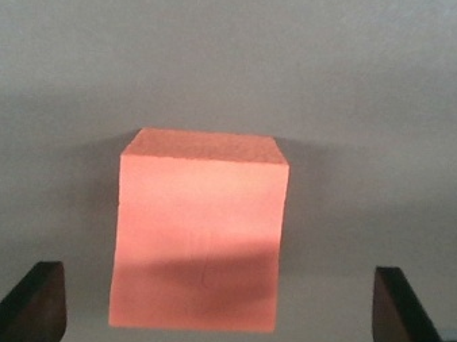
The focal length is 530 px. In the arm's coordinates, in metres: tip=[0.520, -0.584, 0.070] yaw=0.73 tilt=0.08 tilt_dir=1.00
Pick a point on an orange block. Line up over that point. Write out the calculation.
Orange block: at (202, 193)
Spot straight below the gripper: (219, 274)
Error right in the image ≈ -0.005 m
Error up in the image ≈ 0.029 m
Image right, in the arm's axes = (cos(yaw), sin(yaw)) = (cos(0.73), sin(0.73)) = (0.745, 0.667)
Image up, in the arm's axes = (-sin(yaw), cos(yaw)) = (-0.667, 0.745)
Move = error right · image right + error up · image up = -0.005 · (0.745, 0.667) + 0.029 · (-0.667, 0.745) = (-0.023, 0.018) m
New position = tip + move = (0.520, -0.584) + (-0.023, 0.018) = (0.497, -0.566) m
Distance to move = √((-0.023)² + 0.018²) = 0.029 m
Lined up already (within 0.02 m)? 0.029 ≥ 0.02, so no
